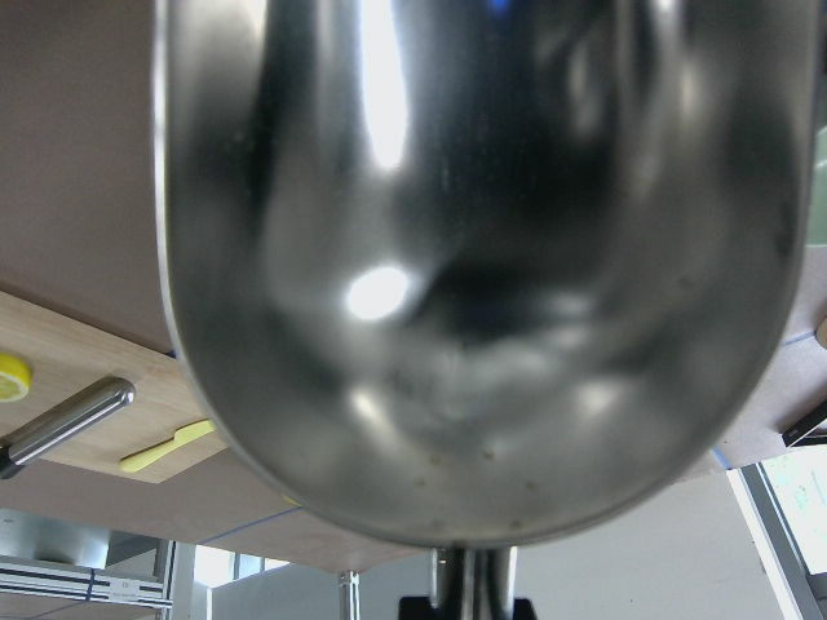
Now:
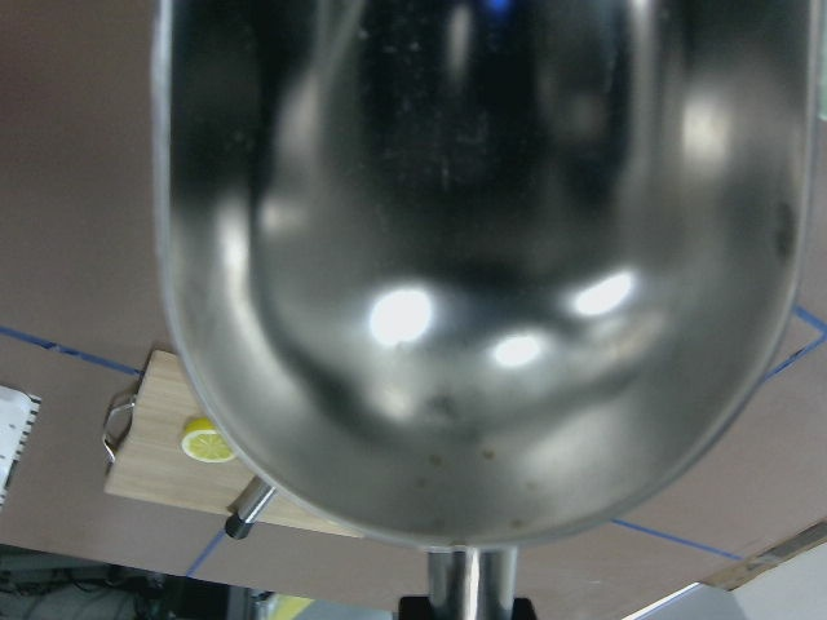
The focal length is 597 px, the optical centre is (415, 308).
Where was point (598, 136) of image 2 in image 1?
moved
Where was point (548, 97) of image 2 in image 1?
moved
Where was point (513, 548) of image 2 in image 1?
moved
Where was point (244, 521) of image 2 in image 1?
[16, 461]
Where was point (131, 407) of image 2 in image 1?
out of view
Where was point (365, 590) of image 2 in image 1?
[145, 522]
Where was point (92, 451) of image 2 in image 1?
out of view
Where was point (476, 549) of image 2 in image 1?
moved
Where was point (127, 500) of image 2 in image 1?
out of view
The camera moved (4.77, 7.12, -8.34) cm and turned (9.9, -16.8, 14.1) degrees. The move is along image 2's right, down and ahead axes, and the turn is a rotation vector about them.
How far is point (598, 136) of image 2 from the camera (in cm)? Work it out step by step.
Match in image 1: it moved, so can't triangulate
Depth by eye ≈ 11.7 cm
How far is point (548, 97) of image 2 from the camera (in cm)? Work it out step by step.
Match in image 1: it moved, so can't triangulate
Depth by eye ≈ 11.3 cm
